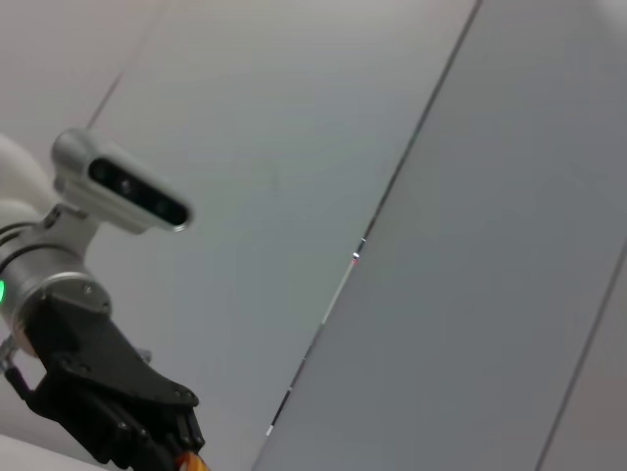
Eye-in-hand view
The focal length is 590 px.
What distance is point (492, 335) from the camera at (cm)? Approx. 73.0 cm
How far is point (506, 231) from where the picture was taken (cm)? Approx. 77.4 cm
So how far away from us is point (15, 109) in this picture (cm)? Approx. 68.3 cm
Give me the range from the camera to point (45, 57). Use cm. Approx. 69.1 cm
